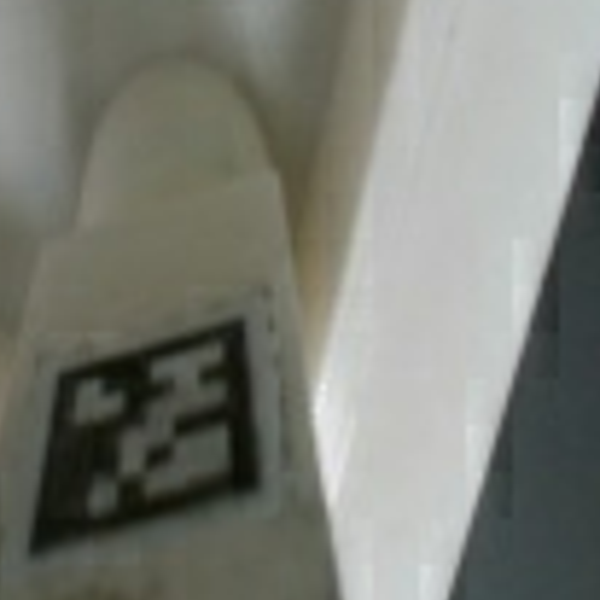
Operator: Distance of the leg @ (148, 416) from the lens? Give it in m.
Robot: Somewhere near 0.086 metres.
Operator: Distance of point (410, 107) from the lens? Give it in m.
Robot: Somewhere near 0.125 metres.
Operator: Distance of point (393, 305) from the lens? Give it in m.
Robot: Somewhere near 0.131 metres.
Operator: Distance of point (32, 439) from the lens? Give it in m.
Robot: Somewhere near 0.086 metres.
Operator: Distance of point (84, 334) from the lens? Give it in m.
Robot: Somewhere near 0.097 metres.
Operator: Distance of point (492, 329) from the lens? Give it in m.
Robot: Somewhere near 0.134 metres.
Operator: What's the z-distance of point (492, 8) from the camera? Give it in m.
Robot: I'd estimate 0.123 metres.
